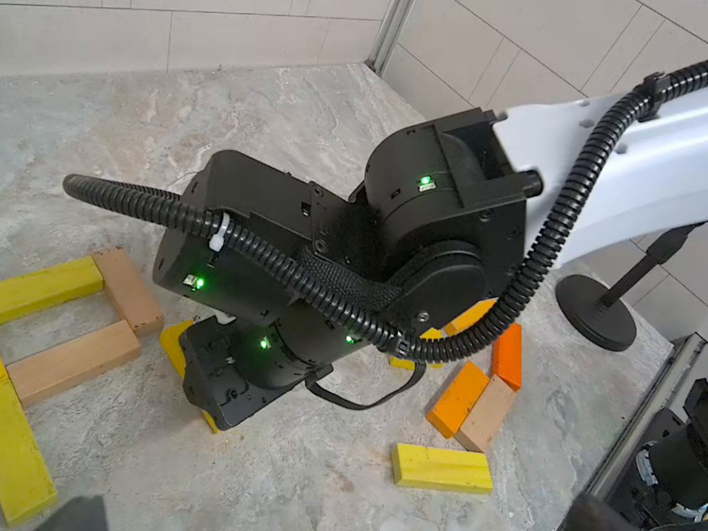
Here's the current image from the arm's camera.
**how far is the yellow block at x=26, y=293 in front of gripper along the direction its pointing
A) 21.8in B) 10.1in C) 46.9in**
B) 10.1in

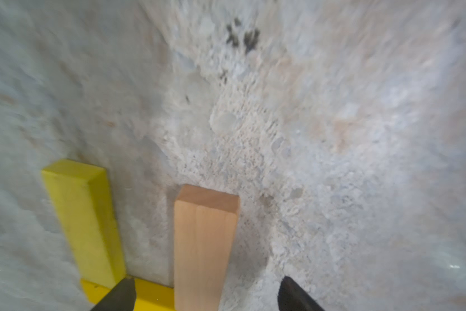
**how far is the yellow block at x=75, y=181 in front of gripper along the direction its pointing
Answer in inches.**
0.7in

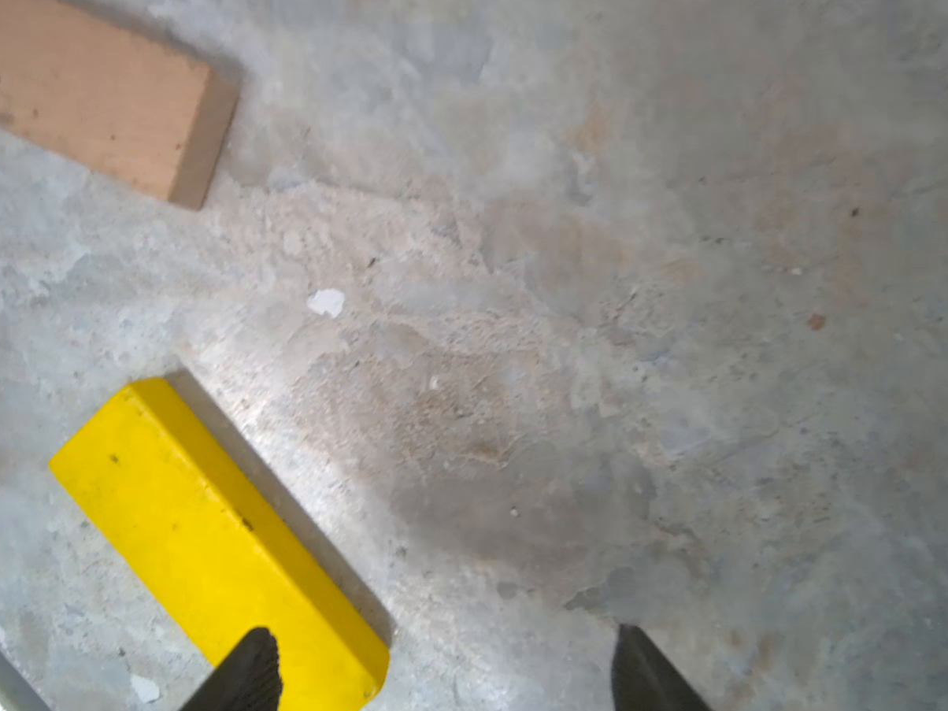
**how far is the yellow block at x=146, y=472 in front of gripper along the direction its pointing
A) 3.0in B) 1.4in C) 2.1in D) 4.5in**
B) 1.4in

